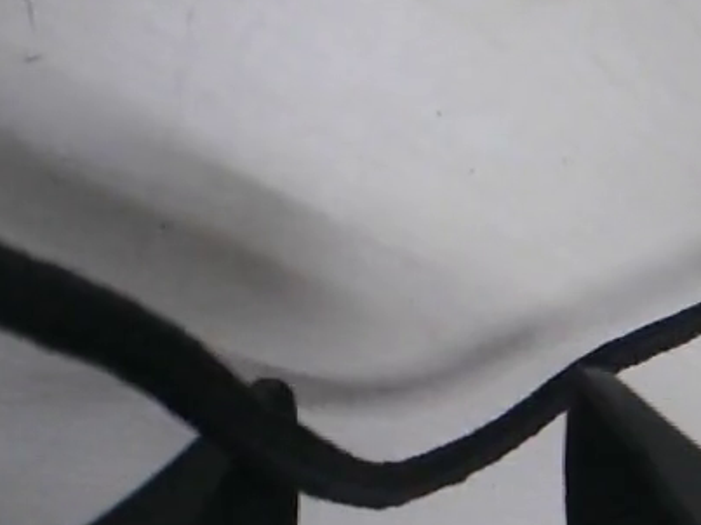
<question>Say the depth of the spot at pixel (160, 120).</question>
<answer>Depth: 133 millimetres.</answer>
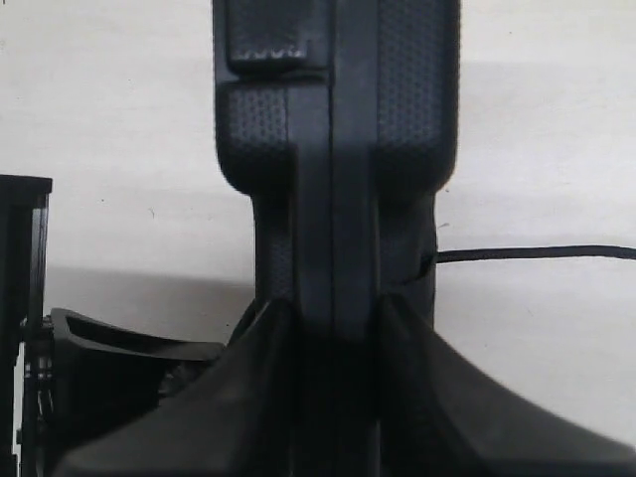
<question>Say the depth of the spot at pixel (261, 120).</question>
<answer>Depth: 108 millimetres.</answer>
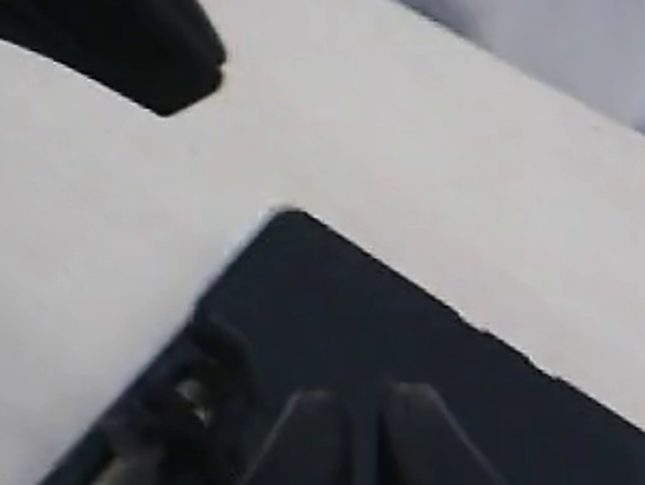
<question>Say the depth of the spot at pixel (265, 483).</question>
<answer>Depth: 93 millimetres.</answer>
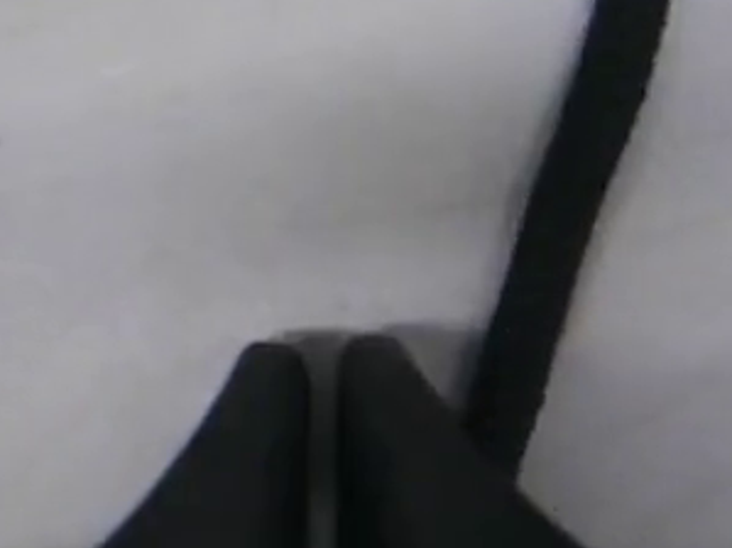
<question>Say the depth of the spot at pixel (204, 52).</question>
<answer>Depth: 128 millimetres.</answer>
